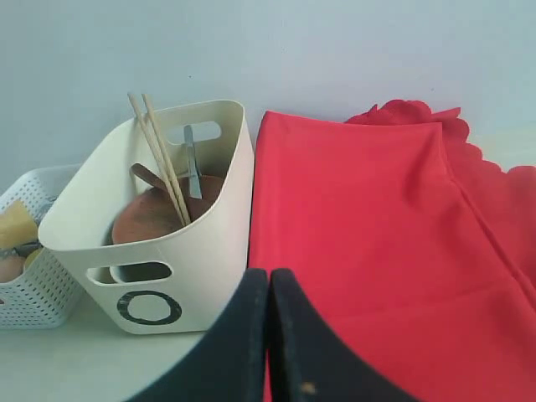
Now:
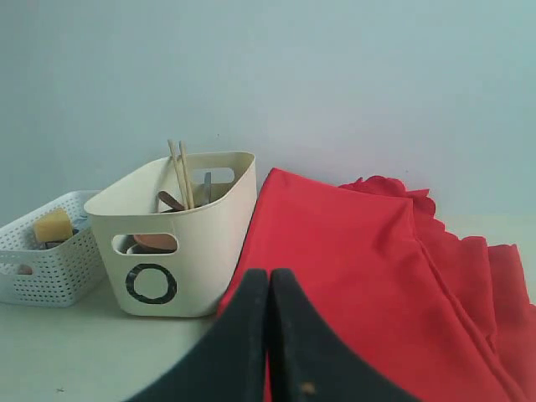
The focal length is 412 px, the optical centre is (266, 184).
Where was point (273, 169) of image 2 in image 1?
[267, 113]
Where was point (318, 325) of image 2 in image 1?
on the gripper
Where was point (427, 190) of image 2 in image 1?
[458, 109]
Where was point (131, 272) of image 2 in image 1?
[121, 300]
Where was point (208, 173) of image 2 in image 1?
[188, 127]
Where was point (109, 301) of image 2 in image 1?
[104, 313]
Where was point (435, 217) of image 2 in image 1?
[468, 140]
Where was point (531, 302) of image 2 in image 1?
out of view
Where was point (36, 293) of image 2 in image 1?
[17, 319]
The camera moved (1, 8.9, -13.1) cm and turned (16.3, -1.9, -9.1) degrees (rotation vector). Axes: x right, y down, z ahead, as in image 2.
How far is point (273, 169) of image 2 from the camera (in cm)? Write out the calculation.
In image 1: (267, 113)
Lens distortion: small
Without the rotation = (267, 113) rotated by (-16.3, 1.9, 9.1) degrees = (282, 233)
Parallax in y = 233 - 169 = 64 px
Pixels from centre = 233 - 184 = 49 px
Depth = (focal length × move down - pixels from centre × move ahead) / parallax = (412 × 8.9 - 49 × (-13.1)) / 64 = (3666.8 - (-641.9)) / 64 = 4308.7 / 64 = 67.3 cm
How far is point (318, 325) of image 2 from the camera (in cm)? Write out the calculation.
In image 1: it moves with the camera, so can't triangulate
Depth ≈ 8.6 cm
